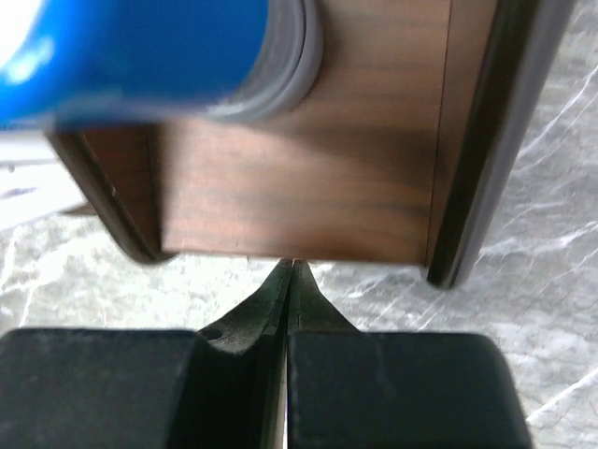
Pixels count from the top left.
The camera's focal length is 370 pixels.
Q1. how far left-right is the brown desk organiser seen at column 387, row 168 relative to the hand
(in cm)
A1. Right by 2.3 centimetres

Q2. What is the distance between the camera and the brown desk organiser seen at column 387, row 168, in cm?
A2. 8.1 centimetres

